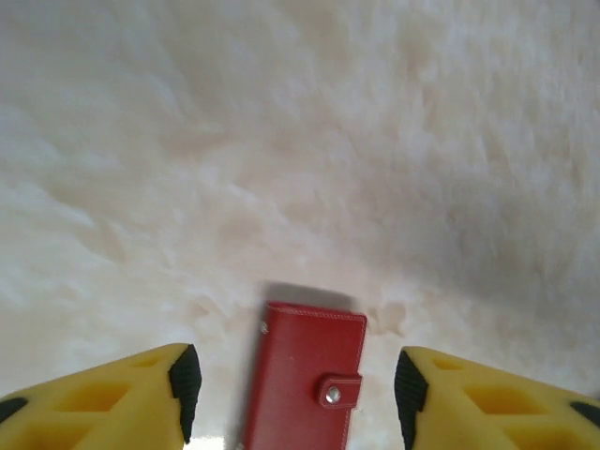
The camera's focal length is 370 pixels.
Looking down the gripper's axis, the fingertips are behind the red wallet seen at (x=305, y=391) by 9.2 cm.
